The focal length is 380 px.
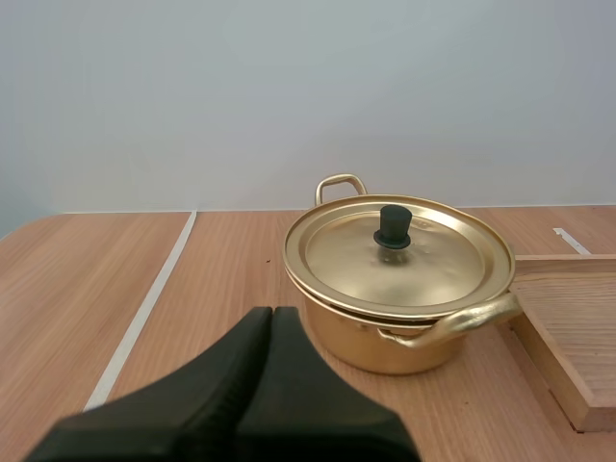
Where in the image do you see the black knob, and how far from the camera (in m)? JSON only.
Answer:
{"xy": [391, 224], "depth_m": 0.268}

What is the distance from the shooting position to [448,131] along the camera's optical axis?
0.444 m

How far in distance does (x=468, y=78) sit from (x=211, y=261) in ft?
1.135

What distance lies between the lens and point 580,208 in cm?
49.0

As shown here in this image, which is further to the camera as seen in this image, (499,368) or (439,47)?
(439,47)

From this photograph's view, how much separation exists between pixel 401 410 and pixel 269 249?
0.223 metres

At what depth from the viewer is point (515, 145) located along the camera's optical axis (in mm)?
455

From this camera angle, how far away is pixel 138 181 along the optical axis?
1.542 feet

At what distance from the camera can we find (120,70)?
1.321 ft

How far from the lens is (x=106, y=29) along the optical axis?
38.1 centimetres

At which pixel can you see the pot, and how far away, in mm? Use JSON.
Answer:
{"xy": [385, 339], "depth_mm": 230}

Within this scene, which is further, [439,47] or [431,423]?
[439,47]

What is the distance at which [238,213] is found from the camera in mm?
488

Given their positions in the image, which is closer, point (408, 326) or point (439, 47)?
point (408, 326)

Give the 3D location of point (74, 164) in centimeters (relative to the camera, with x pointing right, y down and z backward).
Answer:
(-29.6, -8.1, -45.7)

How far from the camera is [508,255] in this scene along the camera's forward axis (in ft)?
0.880

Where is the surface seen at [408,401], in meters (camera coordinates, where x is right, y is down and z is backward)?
(0.063, 0.116, -0.252)

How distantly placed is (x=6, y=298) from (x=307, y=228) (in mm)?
291

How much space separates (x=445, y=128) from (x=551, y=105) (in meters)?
0.122
